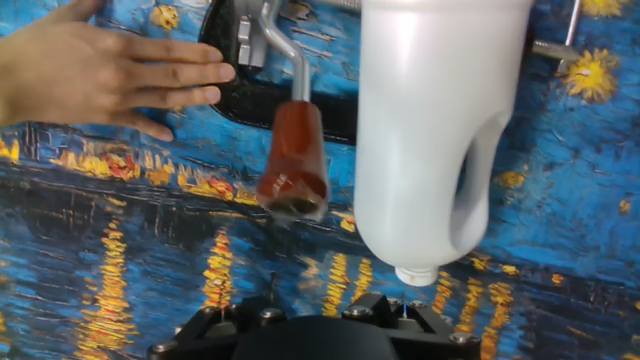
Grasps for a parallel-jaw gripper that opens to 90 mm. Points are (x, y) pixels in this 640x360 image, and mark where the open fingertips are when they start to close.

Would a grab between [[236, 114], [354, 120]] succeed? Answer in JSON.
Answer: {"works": false, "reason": "slips"}

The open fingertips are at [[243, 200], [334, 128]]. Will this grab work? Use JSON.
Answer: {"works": true}

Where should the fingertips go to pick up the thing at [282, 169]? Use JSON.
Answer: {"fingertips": [[246, 154], [347, 165]]}

